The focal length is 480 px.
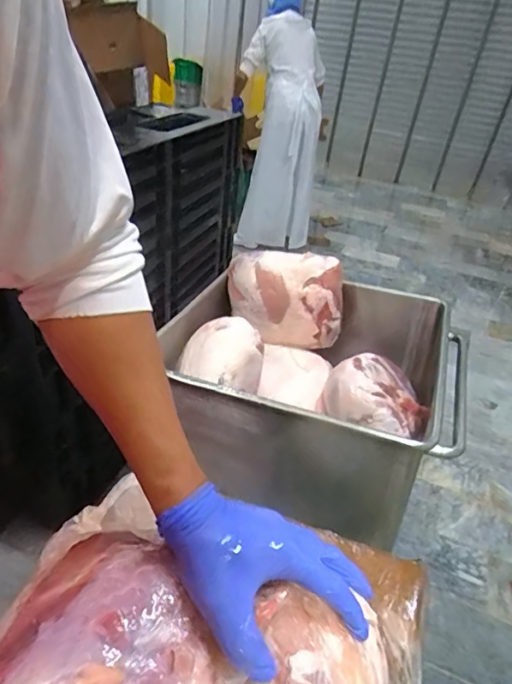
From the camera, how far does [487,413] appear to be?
6.355ft

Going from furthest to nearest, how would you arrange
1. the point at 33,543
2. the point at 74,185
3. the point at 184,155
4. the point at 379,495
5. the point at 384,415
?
the point at 184,155, the point at 33,543, the point at 384,415, the point at 379,495, the point at 74,185

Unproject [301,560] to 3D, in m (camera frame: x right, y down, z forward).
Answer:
(0.036, 0.170, 0.373)

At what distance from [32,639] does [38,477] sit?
940 mm

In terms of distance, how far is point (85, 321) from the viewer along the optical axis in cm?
37.0

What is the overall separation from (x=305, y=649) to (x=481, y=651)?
1.133 metres

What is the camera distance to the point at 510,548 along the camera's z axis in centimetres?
141.4

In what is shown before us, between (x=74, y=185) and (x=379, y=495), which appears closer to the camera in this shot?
(x=74, y=185)

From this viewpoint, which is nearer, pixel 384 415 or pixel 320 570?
pixel 320 570

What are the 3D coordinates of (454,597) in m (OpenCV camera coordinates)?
(0.542, 0.699, 1.304)

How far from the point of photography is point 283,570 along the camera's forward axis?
0.363 metres

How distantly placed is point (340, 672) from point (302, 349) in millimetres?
1042

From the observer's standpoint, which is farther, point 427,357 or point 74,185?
point 427,357

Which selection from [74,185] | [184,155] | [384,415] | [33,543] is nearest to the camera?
[74,185]

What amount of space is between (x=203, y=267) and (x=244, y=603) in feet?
5.671

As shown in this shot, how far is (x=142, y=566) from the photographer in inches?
14.48

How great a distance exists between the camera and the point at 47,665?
12.16 inches

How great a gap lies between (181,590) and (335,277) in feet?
3.402

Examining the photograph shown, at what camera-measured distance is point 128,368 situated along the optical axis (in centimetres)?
37.9

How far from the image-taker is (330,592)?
366mm

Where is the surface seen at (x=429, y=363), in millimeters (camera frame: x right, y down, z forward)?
(502, 61, 1379)

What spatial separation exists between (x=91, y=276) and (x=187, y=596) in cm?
24.9

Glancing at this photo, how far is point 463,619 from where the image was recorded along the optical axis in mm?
1259
